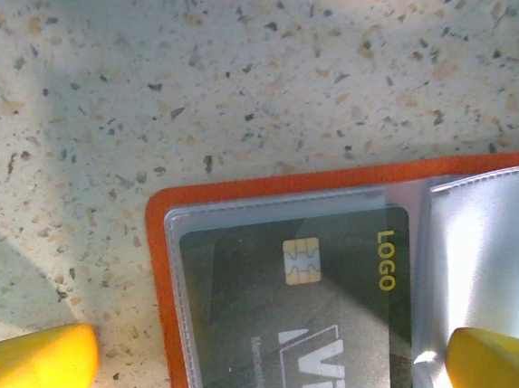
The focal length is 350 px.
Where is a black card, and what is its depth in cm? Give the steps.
Location: (300, 300)
Endpoints: (193, 325), (410, 319)
Size in pixels = √((410 − 193)² + (325 − 319)²) = 217 px
Physical size ≈ 5.7 cm
Depth = focal length × physical size / size in pixels = 350 × 5.7 / 217 = 9.2 cm
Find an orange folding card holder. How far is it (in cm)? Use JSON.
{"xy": [471, 165], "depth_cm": 9.0}
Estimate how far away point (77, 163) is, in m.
0.087
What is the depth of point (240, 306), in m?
0.093
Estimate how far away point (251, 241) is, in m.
0.090
